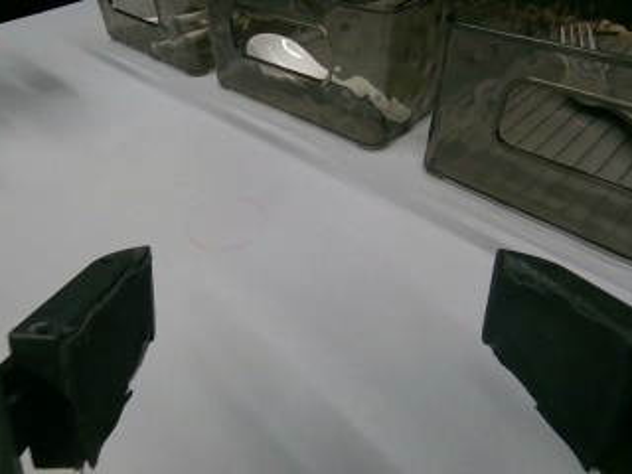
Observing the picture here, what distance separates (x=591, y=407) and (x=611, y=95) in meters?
0.131

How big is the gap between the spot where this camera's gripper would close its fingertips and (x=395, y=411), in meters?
0.065

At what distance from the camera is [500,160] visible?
0.203 m

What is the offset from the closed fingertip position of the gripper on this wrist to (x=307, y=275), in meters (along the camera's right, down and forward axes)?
(-0.002, 0.008, 0.073)

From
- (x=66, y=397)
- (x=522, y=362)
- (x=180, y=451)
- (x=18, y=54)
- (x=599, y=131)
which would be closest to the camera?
(x=66, y=397)

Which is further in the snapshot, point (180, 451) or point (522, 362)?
point (180, 451)

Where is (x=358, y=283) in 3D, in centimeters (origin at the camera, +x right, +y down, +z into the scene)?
(1.7, 1.9, 18.3)

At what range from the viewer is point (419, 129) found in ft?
0.860

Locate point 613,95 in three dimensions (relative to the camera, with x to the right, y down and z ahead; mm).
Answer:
(104, -50, 161)

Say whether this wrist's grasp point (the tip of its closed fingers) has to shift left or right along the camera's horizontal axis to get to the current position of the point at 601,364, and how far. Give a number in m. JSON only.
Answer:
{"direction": "right", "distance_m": 0.047}

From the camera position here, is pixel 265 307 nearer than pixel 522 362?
No

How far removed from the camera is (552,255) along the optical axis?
0.191 m

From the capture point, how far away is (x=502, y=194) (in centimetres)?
21.1

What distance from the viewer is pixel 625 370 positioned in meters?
0.067

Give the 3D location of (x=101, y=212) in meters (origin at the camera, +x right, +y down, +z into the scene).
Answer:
(-0.115, -0.013, 0.220)

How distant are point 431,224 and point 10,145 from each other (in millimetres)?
274

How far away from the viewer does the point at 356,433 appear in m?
0.139

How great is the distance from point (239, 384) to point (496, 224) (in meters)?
0.135

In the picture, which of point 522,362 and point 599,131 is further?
point 599,131

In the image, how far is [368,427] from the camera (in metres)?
0.140

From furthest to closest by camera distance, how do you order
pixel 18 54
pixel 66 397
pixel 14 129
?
pixel 18 54
pixel 14 129
pixel 66 397

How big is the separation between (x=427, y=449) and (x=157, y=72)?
0.330 metres

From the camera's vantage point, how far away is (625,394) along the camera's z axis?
68 mm

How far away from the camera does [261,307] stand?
17.5 cm

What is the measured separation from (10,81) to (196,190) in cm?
24.8

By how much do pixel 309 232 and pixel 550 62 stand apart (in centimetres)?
11.6

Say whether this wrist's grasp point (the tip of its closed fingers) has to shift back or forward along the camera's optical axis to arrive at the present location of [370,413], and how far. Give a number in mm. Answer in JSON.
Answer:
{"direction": "forward", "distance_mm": 31}
